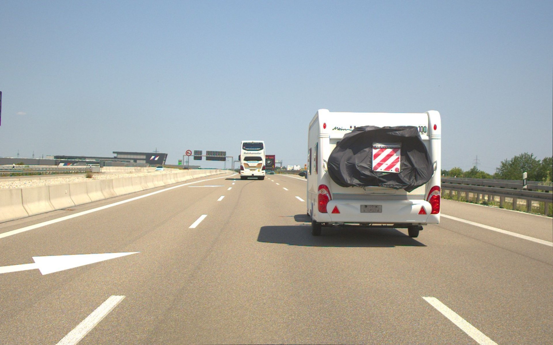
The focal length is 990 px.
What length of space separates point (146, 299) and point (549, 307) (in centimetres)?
443

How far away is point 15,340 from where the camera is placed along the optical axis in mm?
8365

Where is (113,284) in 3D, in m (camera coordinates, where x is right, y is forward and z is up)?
(-2.01, 12.32, -1.43)

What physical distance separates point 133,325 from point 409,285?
447 centimetres

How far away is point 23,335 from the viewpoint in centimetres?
860

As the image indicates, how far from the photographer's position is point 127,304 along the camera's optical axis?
1058 centimetres

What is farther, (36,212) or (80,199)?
(80,199)

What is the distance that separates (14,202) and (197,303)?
15795mm

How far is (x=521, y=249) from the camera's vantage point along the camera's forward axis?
1805cm

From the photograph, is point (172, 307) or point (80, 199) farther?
point (80, 199)

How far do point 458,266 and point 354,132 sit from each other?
3.25m

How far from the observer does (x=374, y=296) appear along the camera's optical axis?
445 inches

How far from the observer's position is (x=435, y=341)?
859 cm

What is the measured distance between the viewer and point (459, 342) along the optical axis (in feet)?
27.9

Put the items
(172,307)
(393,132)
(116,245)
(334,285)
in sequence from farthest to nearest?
(116,245), (393,132), (334,285), (172,307)

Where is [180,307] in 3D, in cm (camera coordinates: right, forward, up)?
(-100, 1043, -145)

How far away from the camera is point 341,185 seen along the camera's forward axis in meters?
16.8

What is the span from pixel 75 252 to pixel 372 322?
318 inches

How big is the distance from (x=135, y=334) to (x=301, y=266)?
6222 millimetres

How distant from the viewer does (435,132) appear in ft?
53.7

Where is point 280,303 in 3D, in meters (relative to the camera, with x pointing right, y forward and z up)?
(0.06, 10.85, -1.48)

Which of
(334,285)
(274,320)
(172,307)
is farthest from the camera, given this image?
(334,285)

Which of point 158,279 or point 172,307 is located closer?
point 172,307
